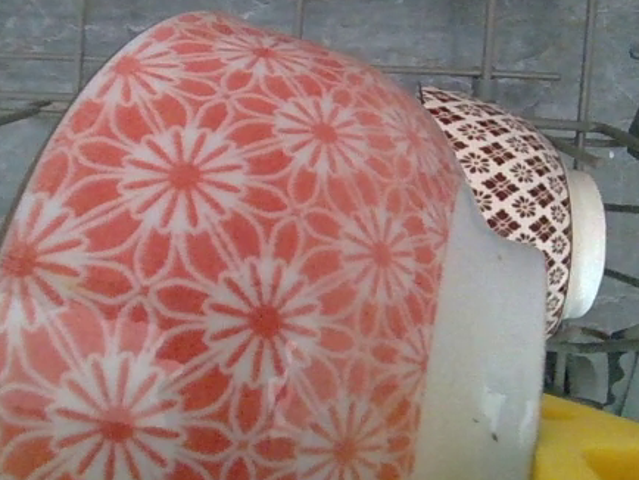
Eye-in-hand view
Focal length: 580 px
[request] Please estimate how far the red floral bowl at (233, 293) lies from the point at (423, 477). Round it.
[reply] It's about 3 cm.
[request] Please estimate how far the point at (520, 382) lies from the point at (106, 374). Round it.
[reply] It's about 5 cm.
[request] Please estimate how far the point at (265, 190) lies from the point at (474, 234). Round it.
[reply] It's about 3 cm.
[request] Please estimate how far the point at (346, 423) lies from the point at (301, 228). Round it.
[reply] It's about 2 cm.
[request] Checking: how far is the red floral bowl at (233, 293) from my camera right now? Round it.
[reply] The red floral bowl at (233, 293) sits about 6 cm away.
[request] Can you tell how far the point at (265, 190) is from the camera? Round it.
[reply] Its depth is about 6 cm.
